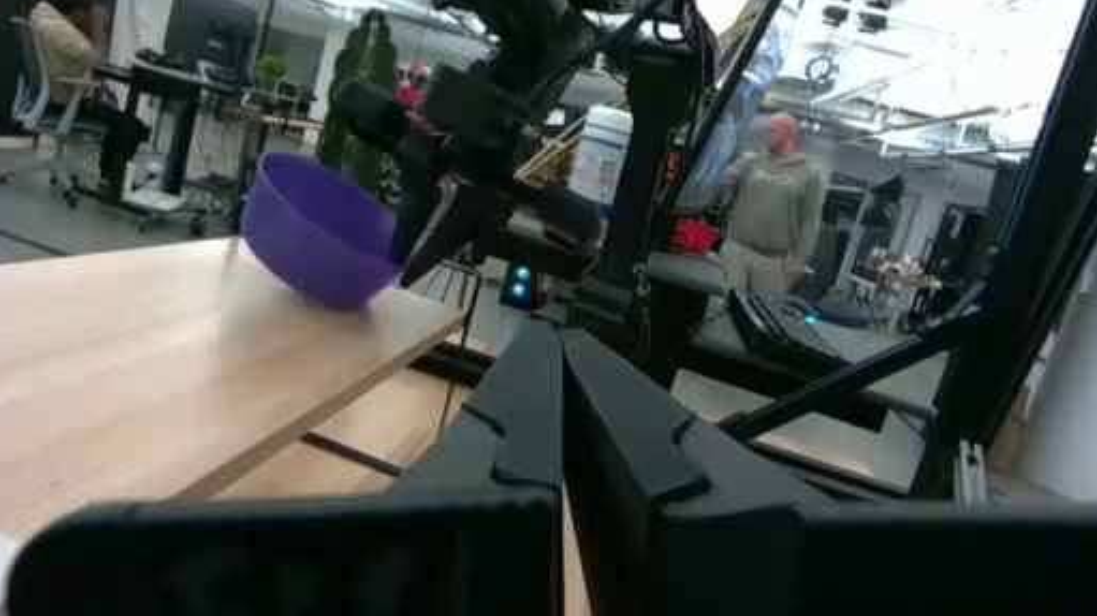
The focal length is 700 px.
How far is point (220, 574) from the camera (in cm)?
3.7
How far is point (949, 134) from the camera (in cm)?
360.5
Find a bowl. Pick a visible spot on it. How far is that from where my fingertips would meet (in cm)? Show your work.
Where the fingertips would meet: pixel (566, 358), depth ≈ 11.0 cm
Bowl: pixel (335, 271), depth ≈ 43.6 cm
Ahead = object depth − fingertip depth = 43.6 − 11.0 = 32.6 cm
Right of the fingertips ≈ -11.4 cm
Down from the fingertips ≈ 0.3 cm
Total distance = √(ahead² + right² + down²) = √(32.6² + (-11.4)² + 0.3²) = 34.5 cm
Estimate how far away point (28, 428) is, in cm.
23.1
